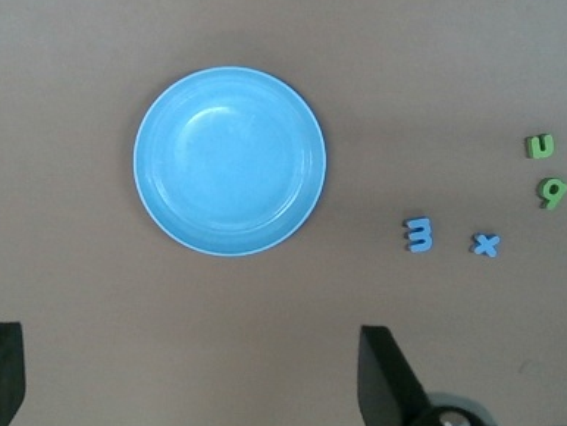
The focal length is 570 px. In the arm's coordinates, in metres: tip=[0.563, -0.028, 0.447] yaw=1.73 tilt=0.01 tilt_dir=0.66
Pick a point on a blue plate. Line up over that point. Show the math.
Blue plate: pixel (229, 150)
Going straight down, the gripper lands at: (215, 160)
Offset right in the image ≈ 0.016 m
Offset up in the image ≈ 0.011 m
Image right, in the arm's axes = (cos(yaw), sin(yaw)) = (cos(1.73), sin(1.73)) = (-0.159, 0.987)
Image up, in the arm's axes = (-sin(yaw), cos(yaw)) = (-0.987, -0.159)
Move = offset right × image right + offset up × image up = 0.016 × (-0.159, 0.987) + 0.011 × (-0.987, -0.159) = (-0.013, 0.014) m
Target = tip + move = (0.563, -0.028) + (-0.013, 0.014) = (0.550, -0.014) m
Distance to move = √((-0.013)² + 0.014²) = 0.019 m
Lined up before moving (within 0.02 m)? 0.019 < 0.02, so yes
